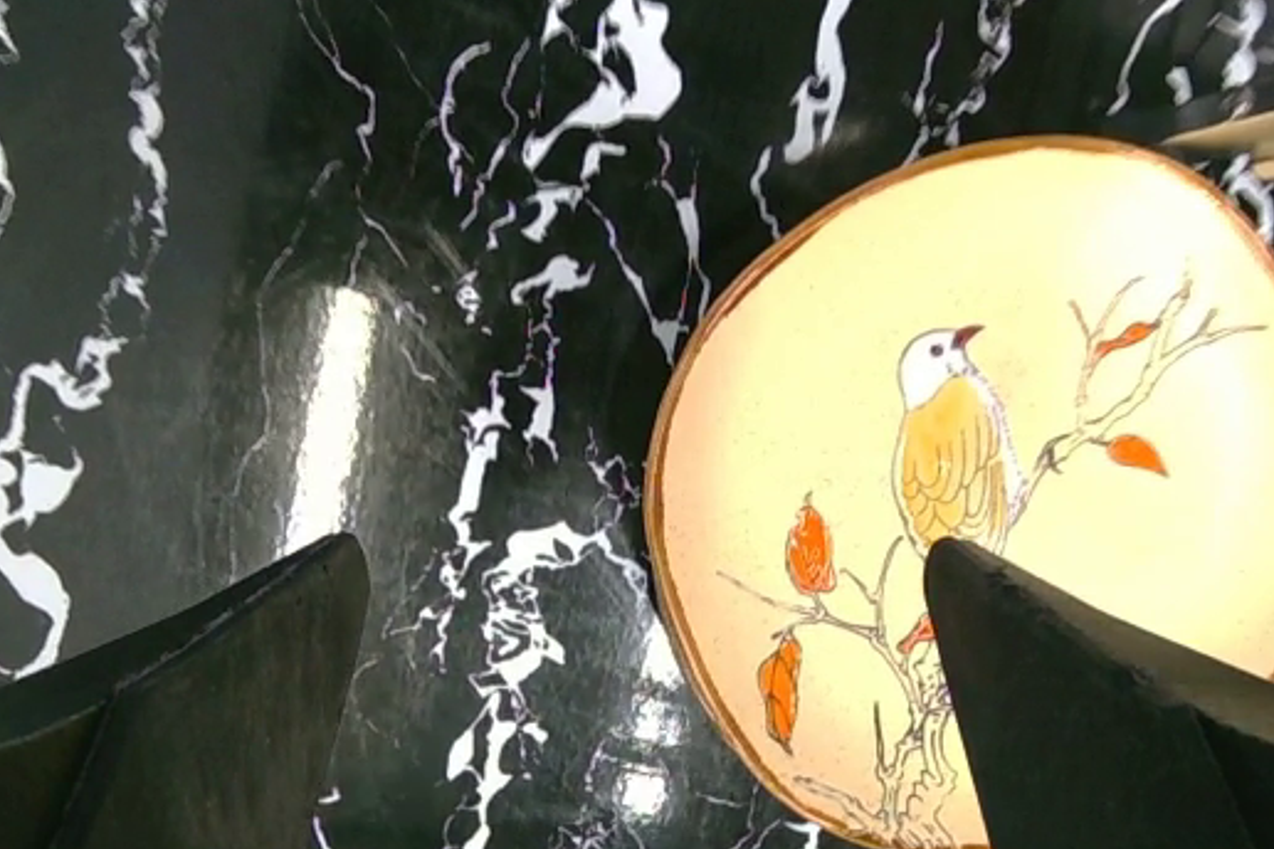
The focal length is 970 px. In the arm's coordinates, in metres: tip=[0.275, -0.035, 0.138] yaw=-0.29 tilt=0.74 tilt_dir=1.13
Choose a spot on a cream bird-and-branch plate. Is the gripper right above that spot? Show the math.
Cream bird-and-branch plate: pixel (1038, 351)
Where the gripper would land: (592, 442)
Offset right in the picture ≈ 0.123 m
Offset up in the picture ≈ 0.028 m
Picture right, in the arm's axes = (cos(yaw), sin(yaw)) = (cos(-0.29), sin(-0.29)) = (0.958, -0.286)
Picture up, in the arm's axes = (-sin(yaw), cos(yaw)) = (0.286, 0.958)
Move = offset right · picture right + offset up · picture up = 0.123 · (0.958, -0.286) + 0.028 · (0.286, 0.958) = (0.126, -0.008) m
Goal = tip + move = (0.275, -0.035) + (0.126, -0.008) = (0.401, -0.043) m
Distance to move = √(0.126² + (-0.008)²) = 0.126 m
Lined up (within 0.02 m)? 0.126 ≥ 0.02, so no
